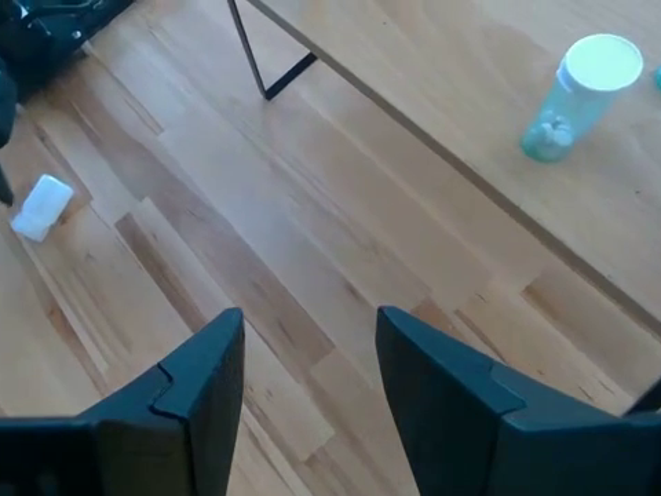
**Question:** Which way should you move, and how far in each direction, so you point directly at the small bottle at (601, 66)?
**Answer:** 0.115m right, 0.062m up

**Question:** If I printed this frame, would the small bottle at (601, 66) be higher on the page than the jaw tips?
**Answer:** yes

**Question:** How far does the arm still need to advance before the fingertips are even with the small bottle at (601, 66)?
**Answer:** 0.088m

